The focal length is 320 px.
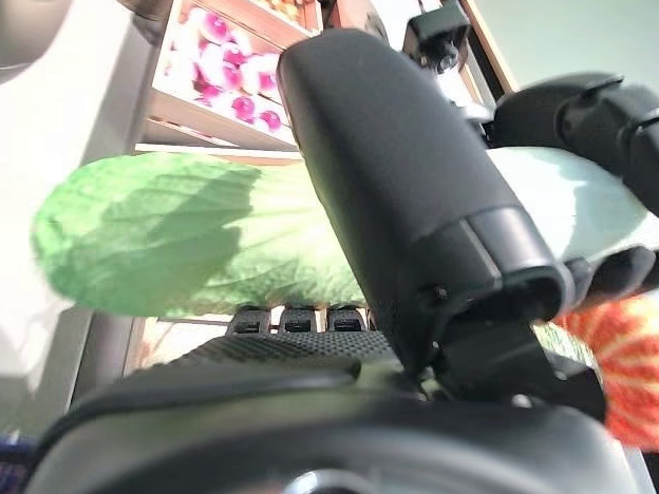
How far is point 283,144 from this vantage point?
65.8 cm

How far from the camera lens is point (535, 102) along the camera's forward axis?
169mm

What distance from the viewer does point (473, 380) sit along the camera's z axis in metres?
0.057

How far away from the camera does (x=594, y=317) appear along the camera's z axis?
49.4 centimetres

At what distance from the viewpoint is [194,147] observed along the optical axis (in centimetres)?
63.2

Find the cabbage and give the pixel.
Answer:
[185, 233]

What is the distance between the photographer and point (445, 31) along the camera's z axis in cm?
20.3

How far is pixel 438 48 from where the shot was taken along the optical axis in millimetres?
208
